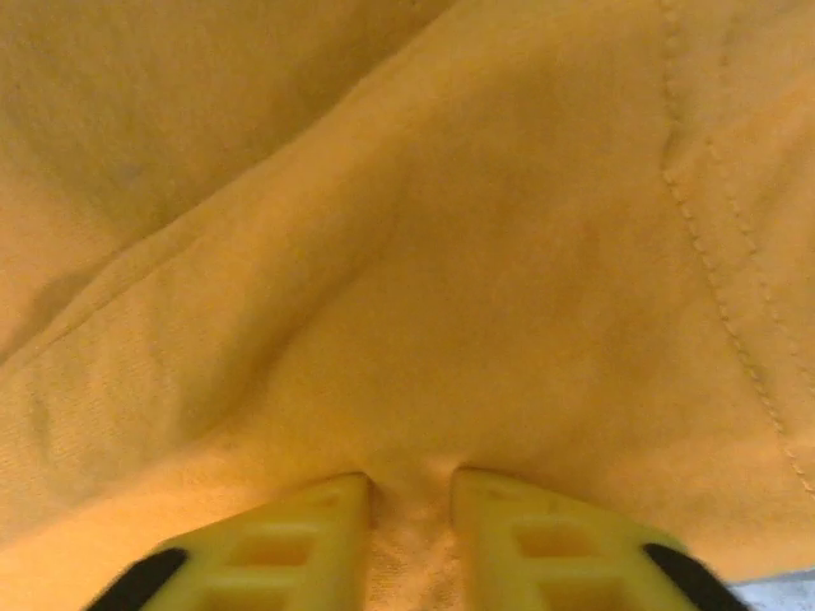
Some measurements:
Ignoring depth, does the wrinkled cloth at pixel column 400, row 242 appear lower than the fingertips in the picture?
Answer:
No.
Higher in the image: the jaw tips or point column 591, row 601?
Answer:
The jaw tips.
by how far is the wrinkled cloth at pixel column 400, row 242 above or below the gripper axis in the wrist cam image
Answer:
Up 4.9 centimeters.
